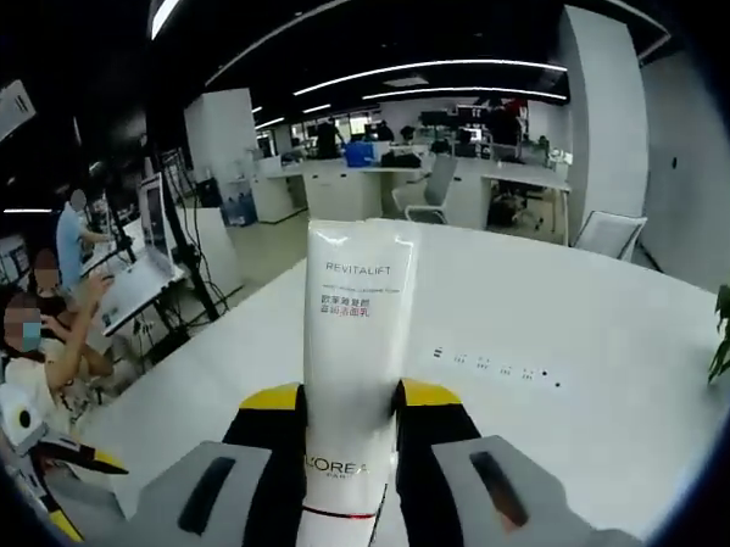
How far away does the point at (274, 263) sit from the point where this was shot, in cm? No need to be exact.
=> 245
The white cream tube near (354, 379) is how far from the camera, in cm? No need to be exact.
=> 9
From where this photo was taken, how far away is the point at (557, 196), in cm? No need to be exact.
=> 283
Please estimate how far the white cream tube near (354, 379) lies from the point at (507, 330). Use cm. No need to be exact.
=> 45
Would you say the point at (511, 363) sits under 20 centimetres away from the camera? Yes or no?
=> No
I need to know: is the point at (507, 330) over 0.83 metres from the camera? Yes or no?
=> No
